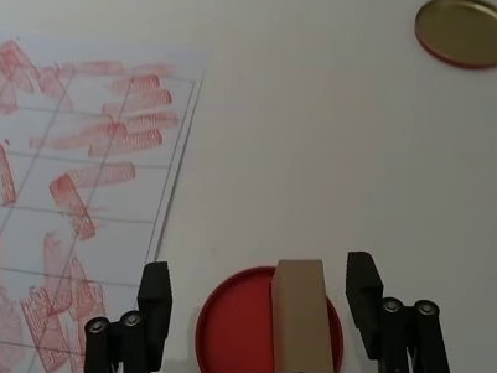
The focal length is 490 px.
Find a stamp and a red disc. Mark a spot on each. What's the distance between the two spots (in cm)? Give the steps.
Stamp: at (299, 315), depth ≈ 19.3 cm
Red disc: at (238, 324), depth ≈ 22.1 cm
Offset across the image ≈ 2.8 cm
Depth offset = 22.1 - 19.3 = 2.8 cm
Straight-line distance = √(offset across the image² + depth offset²) = √(2.8² + 2.8²) = 4.0 cm
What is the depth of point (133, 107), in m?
0.292
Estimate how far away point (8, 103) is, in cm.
29.3
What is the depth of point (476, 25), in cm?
32.2
